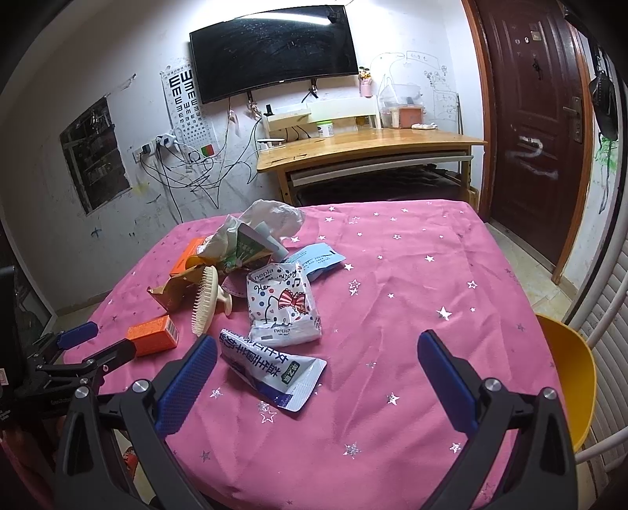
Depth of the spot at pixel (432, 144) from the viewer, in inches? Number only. 33.9
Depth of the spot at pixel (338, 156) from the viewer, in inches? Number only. 34.1
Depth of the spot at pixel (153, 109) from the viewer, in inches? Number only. 40.0
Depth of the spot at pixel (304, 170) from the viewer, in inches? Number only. 35.9
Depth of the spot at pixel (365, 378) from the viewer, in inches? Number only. 5.9
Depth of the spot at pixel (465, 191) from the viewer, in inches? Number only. 42.3
